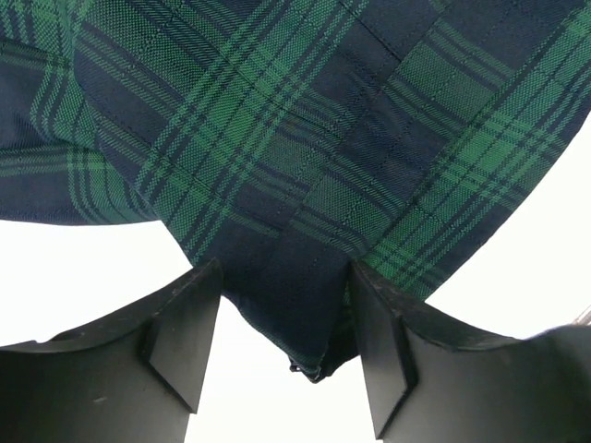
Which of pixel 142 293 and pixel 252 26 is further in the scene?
pixel 142 293

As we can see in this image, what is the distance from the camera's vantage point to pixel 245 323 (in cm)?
20.9

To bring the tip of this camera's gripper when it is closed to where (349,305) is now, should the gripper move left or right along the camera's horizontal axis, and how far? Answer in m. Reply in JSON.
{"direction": "right", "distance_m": 0.028}

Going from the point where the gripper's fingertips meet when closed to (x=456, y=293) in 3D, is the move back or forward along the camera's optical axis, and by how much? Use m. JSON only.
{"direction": "forward", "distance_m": 0.047}

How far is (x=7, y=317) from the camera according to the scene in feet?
0.716

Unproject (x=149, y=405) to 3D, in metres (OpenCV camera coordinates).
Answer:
(-0.033, 0.040, 0.079)

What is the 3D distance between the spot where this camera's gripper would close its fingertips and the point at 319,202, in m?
0.030

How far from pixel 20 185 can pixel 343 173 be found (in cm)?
15.6

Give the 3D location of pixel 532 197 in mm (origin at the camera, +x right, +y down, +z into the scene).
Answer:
(117, -14, 178)

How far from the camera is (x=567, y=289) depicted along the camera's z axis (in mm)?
192

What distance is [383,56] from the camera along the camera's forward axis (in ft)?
0.505

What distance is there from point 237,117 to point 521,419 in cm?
13.3

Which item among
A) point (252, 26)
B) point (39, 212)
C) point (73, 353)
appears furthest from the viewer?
point (39, 212)

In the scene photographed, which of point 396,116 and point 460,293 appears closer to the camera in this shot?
point 396,116

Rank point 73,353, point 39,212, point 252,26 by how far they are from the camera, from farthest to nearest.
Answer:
point 39,212, point 252,26, point 73,353

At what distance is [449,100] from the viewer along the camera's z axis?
6.15 inches

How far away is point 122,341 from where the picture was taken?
69 millimetres

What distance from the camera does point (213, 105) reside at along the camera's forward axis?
14.2 centimetres

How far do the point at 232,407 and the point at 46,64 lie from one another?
0.211 meters

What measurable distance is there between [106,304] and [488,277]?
0.217m

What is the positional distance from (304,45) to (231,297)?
0.110m

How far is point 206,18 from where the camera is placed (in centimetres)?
13.8

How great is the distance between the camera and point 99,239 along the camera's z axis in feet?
0.651

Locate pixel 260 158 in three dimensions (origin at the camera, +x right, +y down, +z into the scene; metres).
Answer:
(-0.015, -0.028, 0.147)

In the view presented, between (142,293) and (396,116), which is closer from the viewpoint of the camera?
(396,116)

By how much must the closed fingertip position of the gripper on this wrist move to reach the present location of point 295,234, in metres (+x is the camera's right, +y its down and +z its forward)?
(0.005, -0.013, 0.000)

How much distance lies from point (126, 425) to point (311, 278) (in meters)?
0.090
